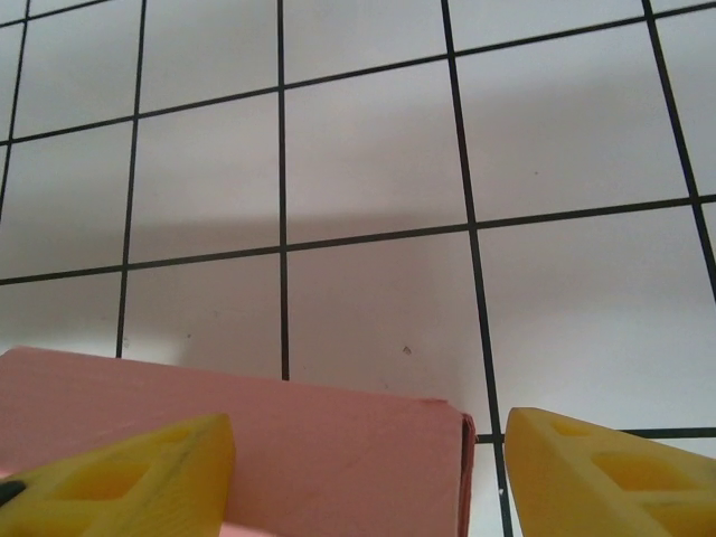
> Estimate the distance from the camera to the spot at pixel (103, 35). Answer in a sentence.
The spot at pixel (103, 35) lies at roughly 0.305 m from the camera.
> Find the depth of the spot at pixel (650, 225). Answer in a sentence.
The range from the camera to the spot at pixel (650, 225) is 0.202 m.
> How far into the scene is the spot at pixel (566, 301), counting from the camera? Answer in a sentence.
Along the camera's viewing axis, the spot at pixel (566, 301) is 0.203 m out.
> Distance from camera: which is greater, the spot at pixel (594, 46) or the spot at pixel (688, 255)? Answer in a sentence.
In this photo, of the spot at pixel (594, 46) and the spot at pixel (688, 255), the more distant one is the spot at pixel (594, 46).
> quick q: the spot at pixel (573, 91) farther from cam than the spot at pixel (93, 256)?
No.
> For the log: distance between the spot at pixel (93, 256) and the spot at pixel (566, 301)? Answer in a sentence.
distance from the spot at pixel (93, 256) to the spot at pixel (566, 301) is roughly 0.266 m
